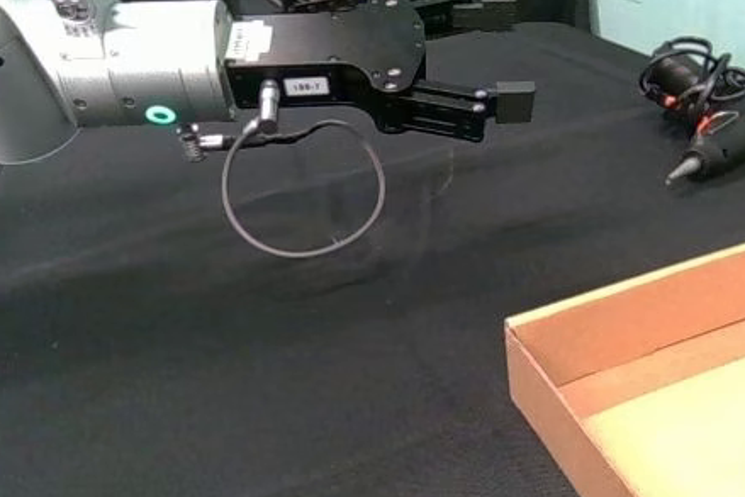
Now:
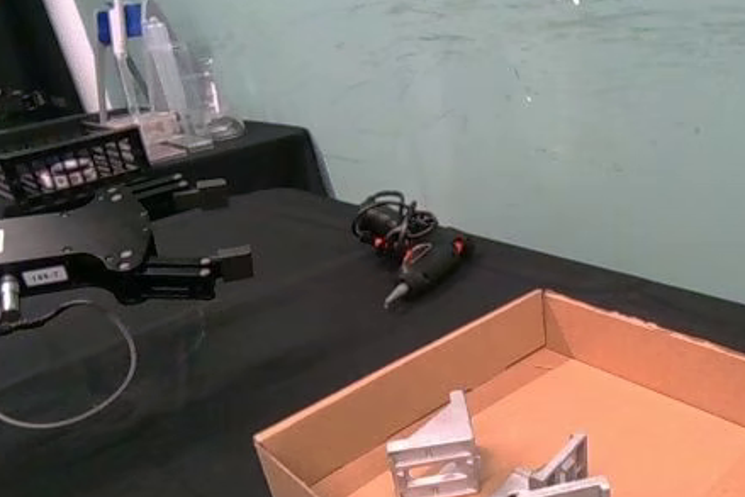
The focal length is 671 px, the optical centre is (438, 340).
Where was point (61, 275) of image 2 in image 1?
[323, 88]
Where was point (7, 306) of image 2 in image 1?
[265, 115]
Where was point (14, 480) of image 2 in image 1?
[249, 301]
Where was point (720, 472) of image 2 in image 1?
out of view
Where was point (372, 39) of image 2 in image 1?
out of view
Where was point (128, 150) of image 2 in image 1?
out of view
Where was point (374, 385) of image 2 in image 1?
[658, 285]
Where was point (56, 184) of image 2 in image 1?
out of view
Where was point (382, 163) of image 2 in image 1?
[668, 7]
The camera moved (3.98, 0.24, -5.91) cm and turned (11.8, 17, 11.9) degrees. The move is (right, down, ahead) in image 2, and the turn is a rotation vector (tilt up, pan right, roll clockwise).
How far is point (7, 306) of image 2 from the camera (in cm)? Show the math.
Same point in image 1: (265, 115)
Lens distortion: small
Corrected for the turn = (265, 115) rotated by (-11.8, -17, -11.9) degrees = (7, 306)
Parallax in x = 7 - 7 = 0 px, too small to triangulate
Depth by eye ≈ 34.0 cm
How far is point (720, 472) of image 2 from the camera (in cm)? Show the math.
Same point in image 1: out of view, so can't triangulate
Depth by eye ≈ 31.3 cm
